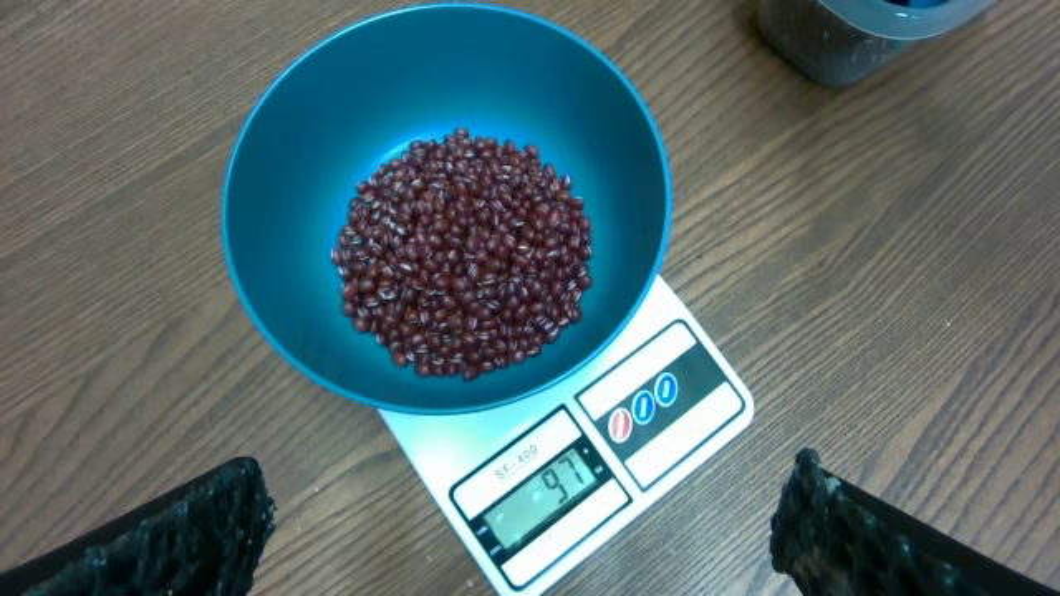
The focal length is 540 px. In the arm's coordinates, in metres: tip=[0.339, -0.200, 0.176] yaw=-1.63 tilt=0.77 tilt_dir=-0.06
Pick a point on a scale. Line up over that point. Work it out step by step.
Scale: at (542, 469)
Where the gripper would land: (527, 480)
Offset right in the picture ≈ 0.007 m
Offset up in the picture ≈ 0.005 m
Picture right, in the arm's axes = (cos(yaw), sin(yaw)) = (cos(-1.63), sin(-1.63)) = (-0.059, -0.998)
Picture up, in the arm's axes = (-sin(yaw), cos(yaw)) = (0.998, -0.059)
Move = offset right × picture right + offset up × picture up = 0.007 × (-0.059, -0.998) + 0.005 × (0.998, -0.059) = (0.005, -0.007) m
Target = tip + move = (0.339, -0.200) + (0.005, -0.007) = (0.344, -0.207) m
Distance to move = √(0.005² + (-0.007)²) = 0.009 m
Lined up to begin with (within 0.02 m)? 0.009 < 0.02, so yes
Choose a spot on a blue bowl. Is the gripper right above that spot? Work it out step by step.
Blue bowl: at (433, 68)
Where the gripper would land: (527, 480)
Offset right in the picture ≈ -0.046 m
Offset up in the picture ≈ 0.180 m
Picture right, in the arm's axes = (cos(yaw), sin(yaw)) = (cos(-1.63), sin(-1.63)) = (-0.059, -0.998)
Picture up, in the arm's axes = (-sin(yaw), cos(yaw)) = (0.998, -0.059)
Move = offset right × picture right + offset up × picture up = -0.046 × (-0.059, -0.998) + 0.180 × (0.998, -0.059) = (0.182, 0.035) m
Target = tip + move = (0.339, -0.200) + (0.182, 0.035) = (0.521, -0.165) m
Distance to move = √(0.182² + 0.035²) = 0.185 m
Lined up (within 0.02 m)? 0.185 ≥ 0.02, so no
